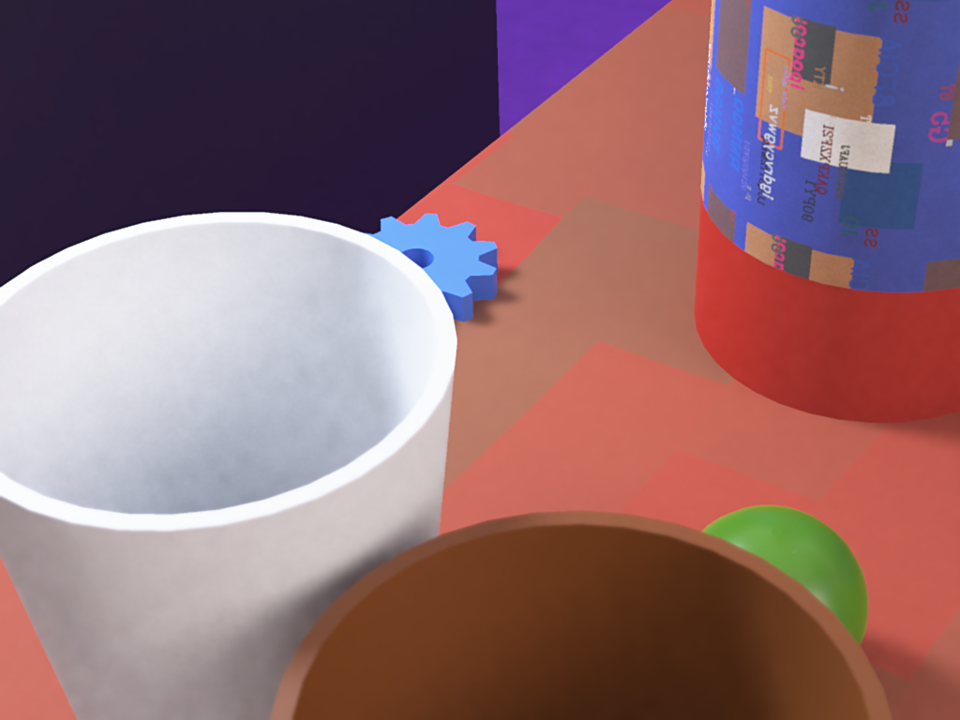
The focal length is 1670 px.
(1) Between the point at (931, 139) and the point at (854, 428), how far is it (cm)?
Solution: 8.2 centimeters
(2) Which is nearer in depth, the point at (689, 61) or the point at (931, 139)?
Solution: the point at (931, 139)
(3) Say how far the point at (148, 531) is from the point at (689, 61). Answer in cm.
Solution: 37.7 centimeters
